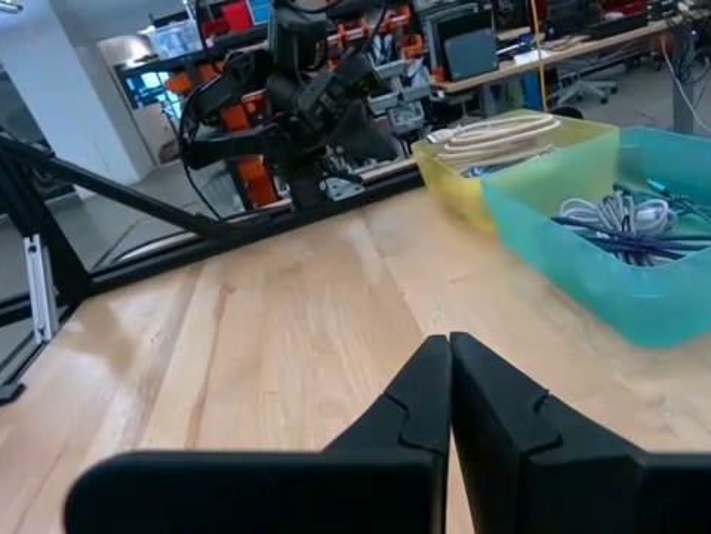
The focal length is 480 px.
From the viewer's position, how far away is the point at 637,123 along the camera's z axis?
11.309 ft

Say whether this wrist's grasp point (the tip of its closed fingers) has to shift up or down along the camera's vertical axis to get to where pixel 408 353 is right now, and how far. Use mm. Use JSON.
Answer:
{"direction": "down", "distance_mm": 48}

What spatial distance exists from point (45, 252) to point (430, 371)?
29.29 inches

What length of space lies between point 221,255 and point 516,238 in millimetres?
448

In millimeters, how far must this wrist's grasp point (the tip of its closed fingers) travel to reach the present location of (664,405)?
220

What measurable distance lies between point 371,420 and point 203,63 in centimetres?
286.3

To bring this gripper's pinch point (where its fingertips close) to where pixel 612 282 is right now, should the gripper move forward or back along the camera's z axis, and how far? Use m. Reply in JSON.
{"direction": "forward", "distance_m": 0.190}

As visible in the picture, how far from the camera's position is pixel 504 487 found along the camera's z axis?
0.065 metres

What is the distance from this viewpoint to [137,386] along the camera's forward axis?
18.13 inches

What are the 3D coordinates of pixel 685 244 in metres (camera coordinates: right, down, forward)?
(0.270, -0.019, 0.370)

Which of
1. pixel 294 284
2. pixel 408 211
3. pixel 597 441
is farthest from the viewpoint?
pixel 408 211

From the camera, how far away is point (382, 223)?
2.131ft

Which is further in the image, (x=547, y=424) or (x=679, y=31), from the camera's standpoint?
(x=679, y=31)

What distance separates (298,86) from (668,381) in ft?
1.758

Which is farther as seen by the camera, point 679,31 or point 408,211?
point 679,31

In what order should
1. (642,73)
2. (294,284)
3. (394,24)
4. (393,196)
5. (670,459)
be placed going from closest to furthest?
(670,459)
(294,284)
(393,196)
(394,24)
(642,73)

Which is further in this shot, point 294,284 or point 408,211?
point 408,211

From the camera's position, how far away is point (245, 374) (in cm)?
42.1

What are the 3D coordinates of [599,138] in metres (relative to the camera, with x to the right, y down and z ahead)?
(0.261, -0.137, 0.494)

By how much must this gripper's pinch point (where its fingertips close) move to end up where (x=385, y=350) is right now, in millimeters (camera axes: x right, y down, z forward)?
(5, 48, 280)

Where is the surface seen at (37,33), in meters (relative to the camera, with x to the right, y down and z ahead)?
(-3.109, -2.294, 5.018)

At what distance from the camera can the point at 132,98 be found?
570.7 cm

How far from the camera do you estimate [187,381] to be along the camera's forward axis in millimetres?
438

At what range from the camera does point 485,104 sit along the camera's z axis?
258.0cm

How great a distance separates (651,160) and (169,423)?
1.689 feet

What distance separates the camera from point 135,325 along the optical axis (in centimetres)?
58.9

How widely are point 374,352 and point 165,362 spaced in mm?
223
